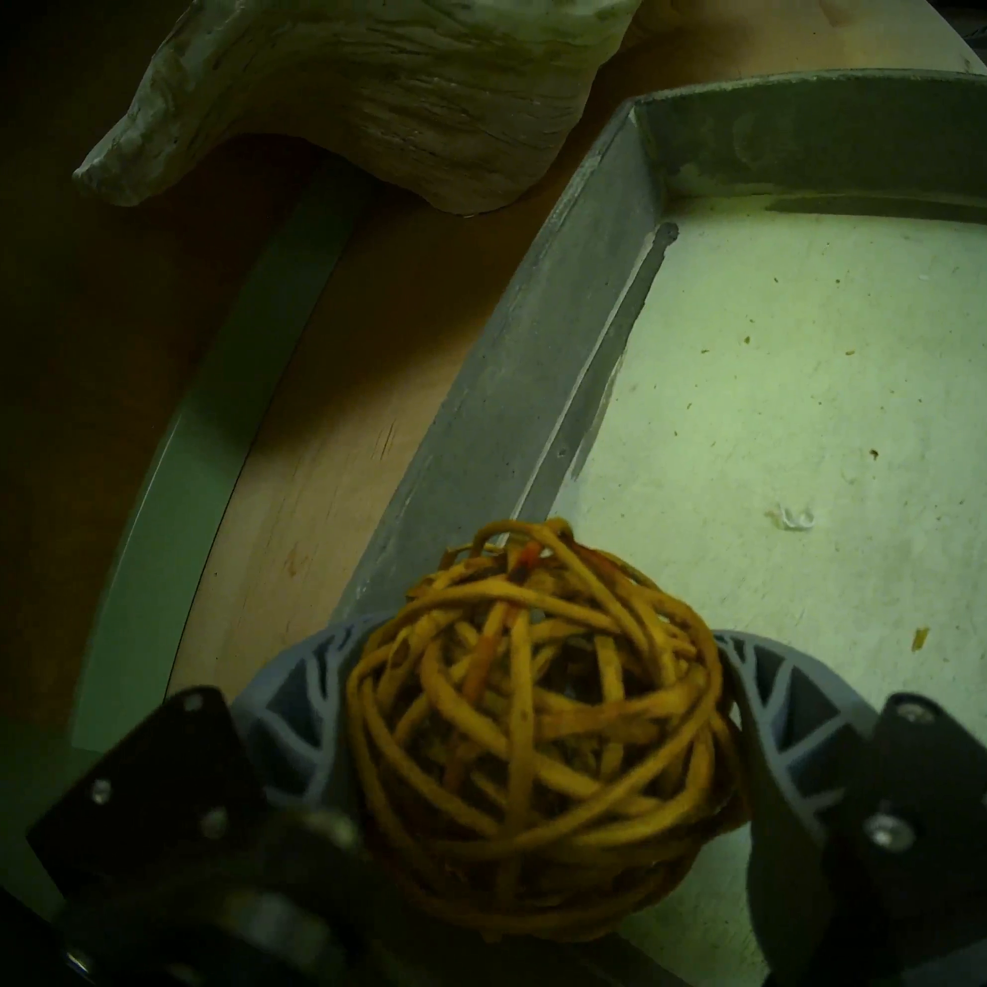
Prompt: What gripper opening do I need for the brown woven wooden ball at 545,748 (mm)?
Response: 68

